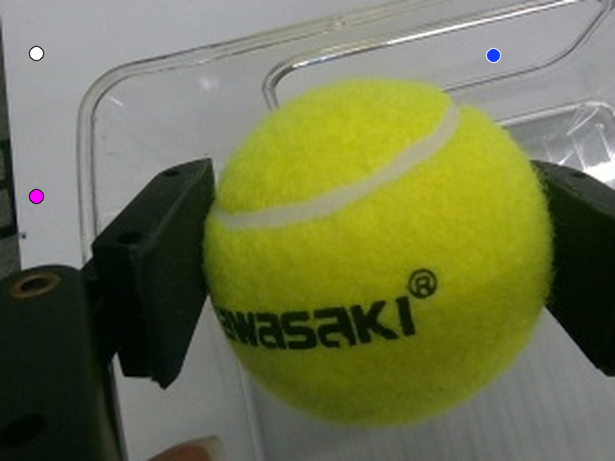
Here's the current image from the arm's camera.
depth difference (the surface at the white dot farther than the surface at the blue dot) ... 2.9 centimeters
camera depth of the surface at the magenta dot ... 18.2 centimeters
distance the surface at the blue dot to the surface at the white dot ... 18.4 centimeters
